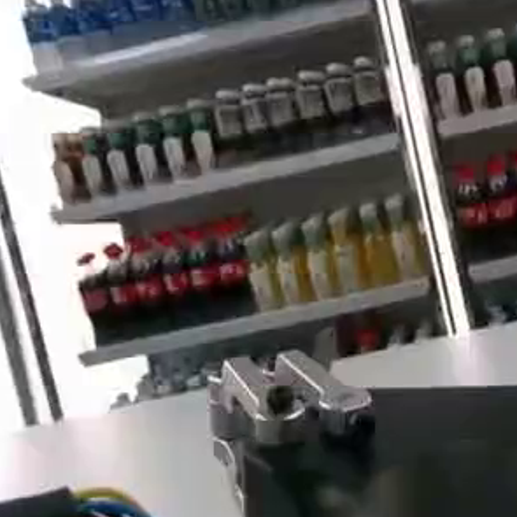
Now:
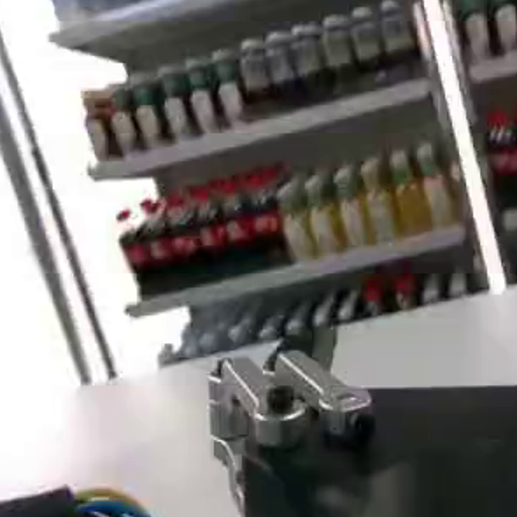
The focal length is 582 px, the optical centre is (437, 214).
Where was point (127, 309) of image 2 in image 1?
[81, 356]
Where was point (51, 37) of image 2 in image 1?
[25, 81]
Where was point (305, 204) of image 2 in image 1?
[272, 252]
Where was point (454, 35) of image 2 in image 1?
[424, 93]
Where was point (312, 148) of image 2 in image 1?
[281, 197]
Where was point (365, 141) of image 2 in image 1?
[333, 192]
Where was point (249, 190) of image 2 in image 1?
[217, 236]
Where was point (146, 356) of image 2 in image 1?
[99, 407]
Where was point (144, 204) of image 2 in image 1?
[108, 248]
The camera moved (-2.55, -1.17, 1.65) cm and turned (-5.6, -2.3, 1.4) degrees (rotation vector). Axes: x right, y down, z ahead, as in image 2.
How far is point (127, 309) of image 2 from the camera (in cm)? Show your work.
In image 1: (81, 356)
Lens distortion: small
Without the rotation = (81, 356) rotated by (5.6, 2.3, -1.4) degrees = (121, 302)
Shift in y = 302 − 309 = -7 px, too small to triangulate
Depth by eye ≈ 148.3 cm
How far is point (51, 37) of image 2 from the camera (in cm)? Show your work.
In image 1: (25, 81)
Lens distortion: too large to triangulate
Depth by eye ≈ 146.6 cm
